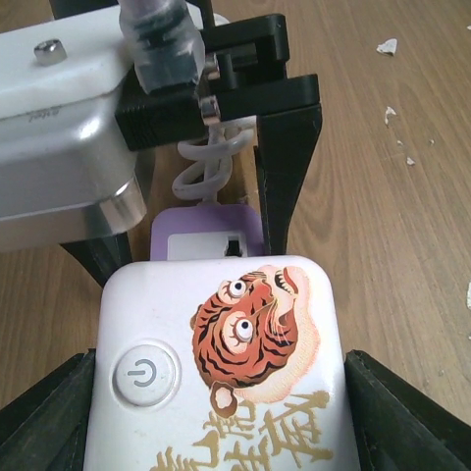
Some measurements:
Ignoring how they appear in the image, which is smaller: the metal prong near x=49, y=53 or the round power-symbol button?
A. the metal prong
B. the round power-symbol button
A

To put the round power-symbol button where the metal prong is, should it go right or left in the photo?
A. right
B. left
B

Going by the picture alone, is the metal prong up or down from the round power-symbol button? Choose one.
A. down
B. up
B

